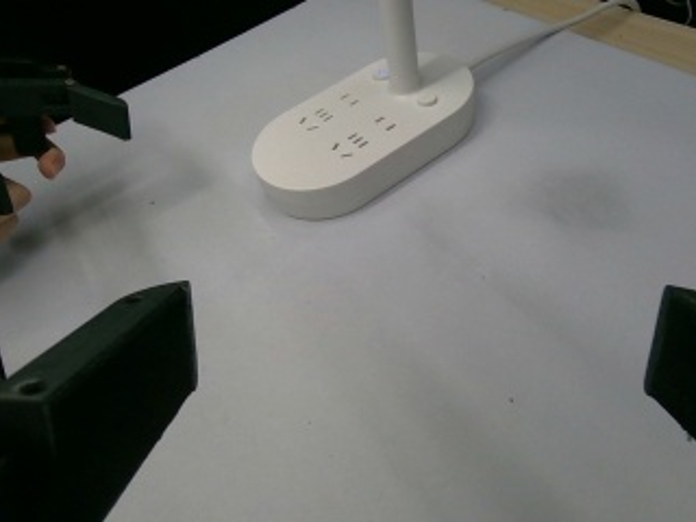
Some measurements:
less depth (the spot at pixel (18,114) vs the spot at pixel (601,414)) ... The spot at pixel (601,414)
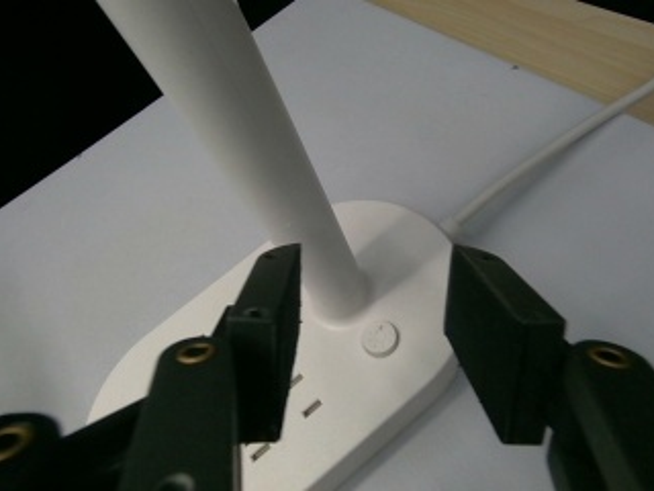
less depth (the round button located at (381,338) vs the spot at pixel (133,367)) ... The round button located at (381,338)
